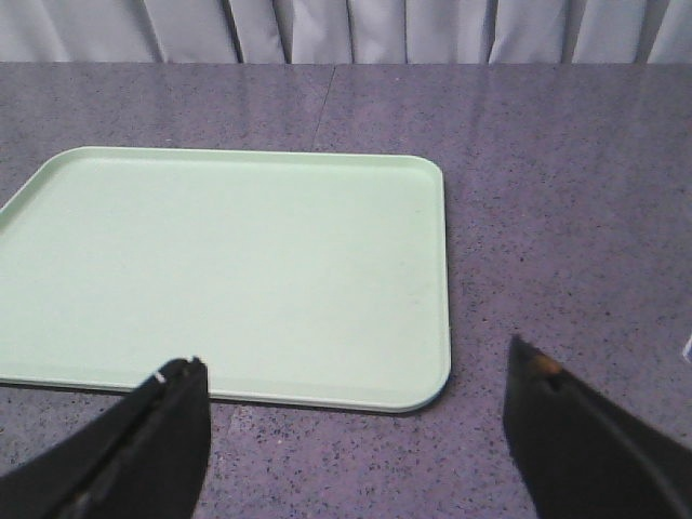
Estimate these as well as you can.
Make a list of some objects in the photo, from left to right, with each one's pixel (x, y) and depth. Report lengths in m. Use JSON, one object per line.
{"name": "gray curtain", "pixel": [297, 31], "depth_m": 0.685}
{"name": "light green tray", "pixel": [310, 279], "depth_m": 0.392}

